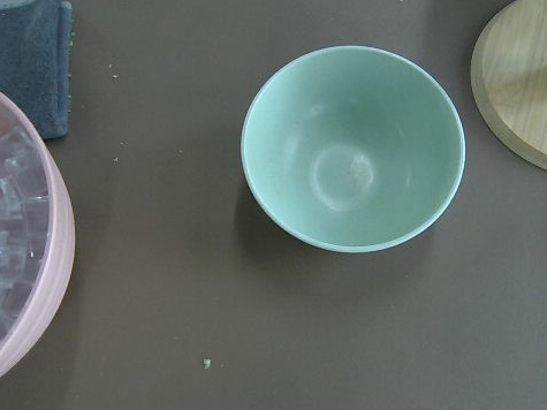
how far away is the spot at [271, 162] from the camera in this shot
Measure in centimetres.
34.5 cm
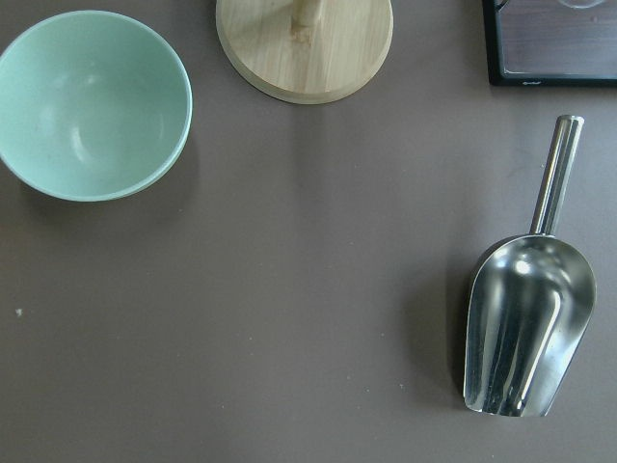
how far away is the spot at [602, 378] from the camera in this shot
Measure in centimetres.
37.6 cm
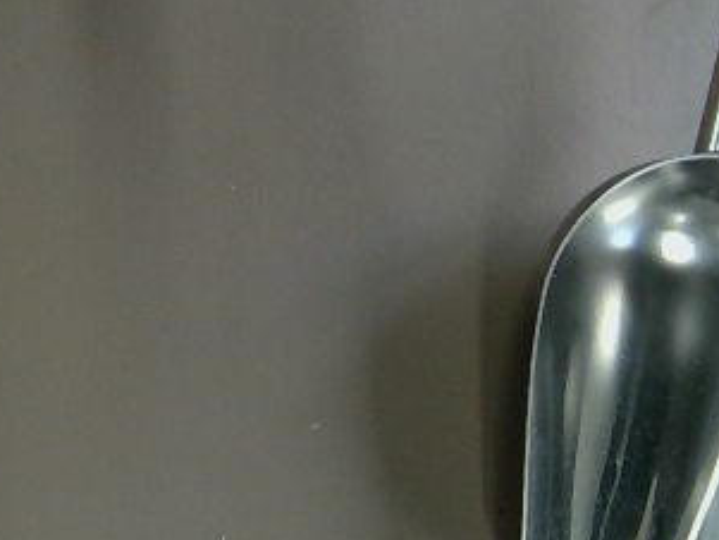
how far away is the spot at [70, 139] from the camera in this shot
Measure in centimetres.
33.0 cm
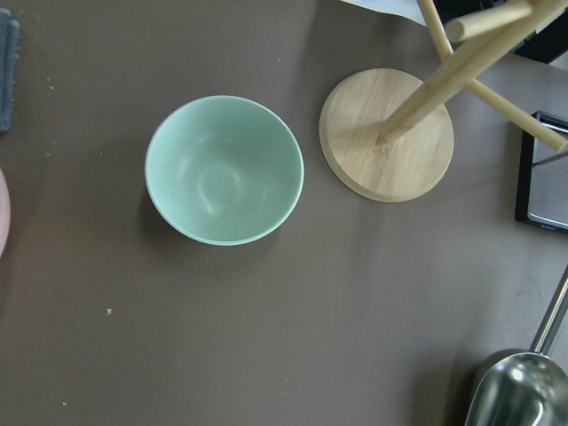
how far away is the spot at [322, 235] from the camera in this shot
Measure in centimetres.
41.4 cm
